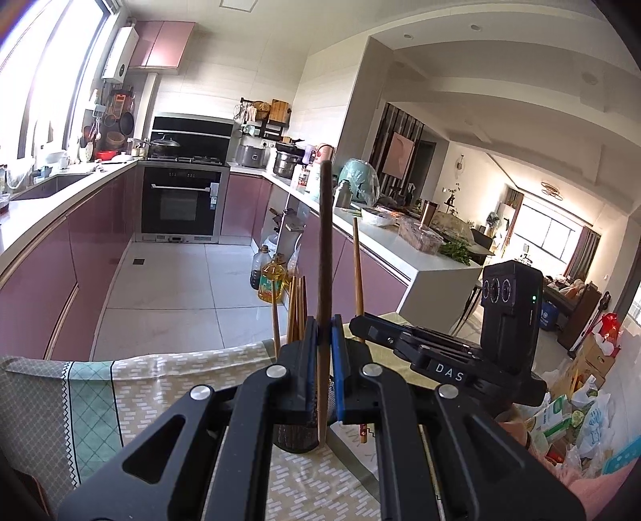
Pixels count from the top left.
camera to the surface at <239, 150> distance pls 229.0 cm.
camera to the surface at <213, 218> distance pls 224.2 cm.
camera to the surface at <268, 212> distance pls 219.0 cm.
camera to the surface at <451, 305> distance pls 106.2 cm.
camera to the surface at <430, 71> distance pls 195.1 cm.
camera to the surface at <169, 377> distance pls 28.5 cm.
